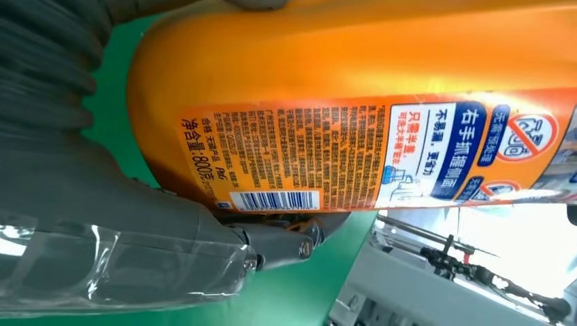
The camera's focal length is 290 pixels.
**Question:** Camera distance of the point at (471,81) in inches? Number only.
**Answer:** 4.4

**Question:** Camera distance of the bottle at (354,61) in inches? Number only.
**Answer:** 4.5

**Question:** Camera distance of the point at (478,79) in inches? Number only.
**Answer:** 4.4

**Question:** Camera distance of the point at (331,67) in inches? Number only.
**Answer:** 4.6

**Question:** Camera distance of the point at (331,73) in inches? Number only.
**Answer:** 4.6

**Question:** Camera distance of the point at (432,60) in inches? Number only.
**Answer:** 4.5

